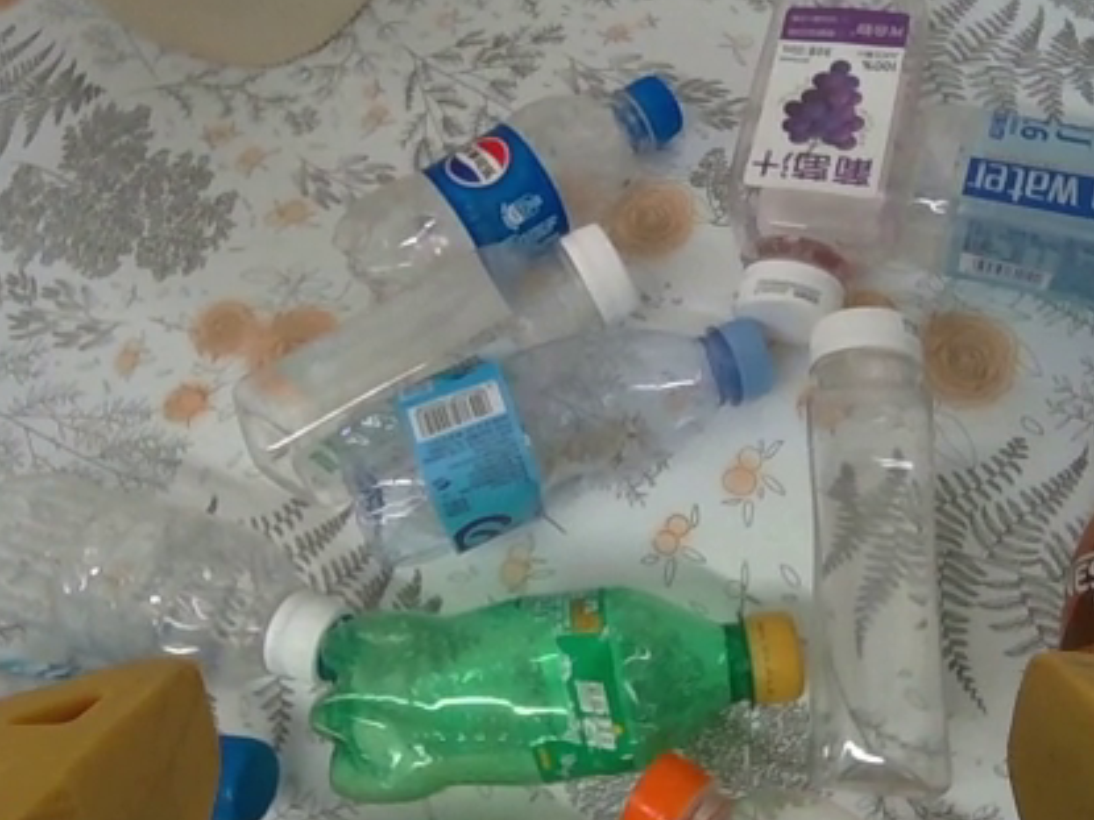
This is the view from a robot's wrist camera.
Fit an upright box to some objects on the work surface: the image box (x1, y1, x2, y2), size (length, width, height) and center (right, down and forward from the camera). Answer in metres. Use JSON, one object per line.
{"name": "green plastic bottle", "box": [311, 588, 804, 802], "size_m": [0.155, 0.058, 0.061], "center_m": [0.008, 0.096, 0.361]}
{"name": "soda water bottle", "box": [314, 319, 772, 564], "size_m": [0.158, 0.052, 0.076], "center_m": [0.007, 0.005, 0.390]}
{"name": "soda water bottle", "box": [335, 76, 683, 295], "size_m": [0.152, 0.053, 0.064], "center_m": [-0.007, -0.091, 0.440]}

